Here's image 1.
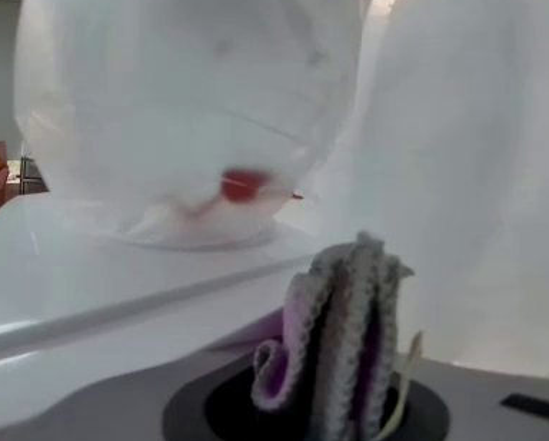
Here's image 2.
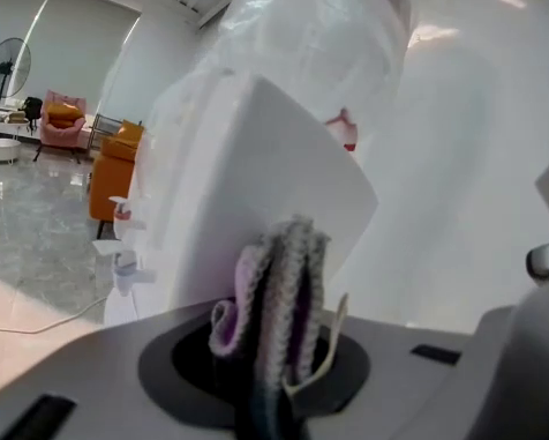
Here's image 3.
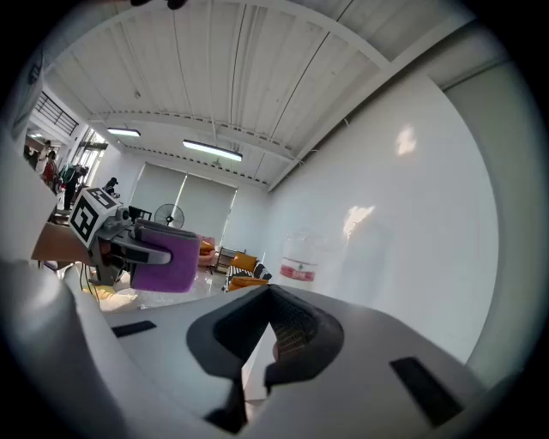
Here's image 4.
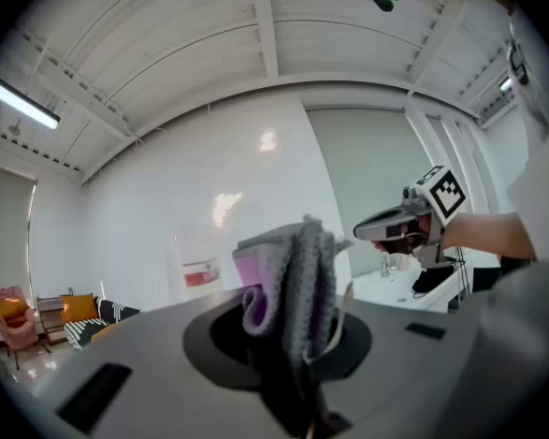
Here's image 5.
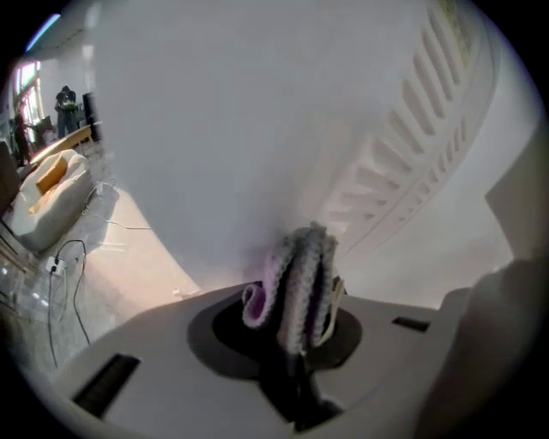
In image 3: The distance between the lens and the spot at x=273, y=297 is 4 inches.
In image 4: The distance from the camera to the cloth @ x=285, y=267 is 3 inches.
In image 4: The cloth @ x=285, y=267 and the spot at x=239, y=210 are 42 inches apart.
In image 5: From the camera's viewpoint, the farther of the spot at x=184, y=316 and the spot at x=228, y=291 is the spot at x=228, y=291.
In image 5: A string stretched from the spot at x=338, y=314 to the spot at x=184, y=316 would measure 4 inches.
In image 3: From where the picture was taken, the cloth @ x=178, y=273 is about 8 inches away.
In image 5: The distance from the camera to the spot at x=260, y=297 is 3 inches.
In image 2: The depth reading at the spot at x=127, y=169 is 32 inches.
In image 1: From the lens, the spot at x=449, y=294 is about 13 inches away.
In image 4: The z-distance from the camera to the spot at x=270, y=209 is 41 inches.
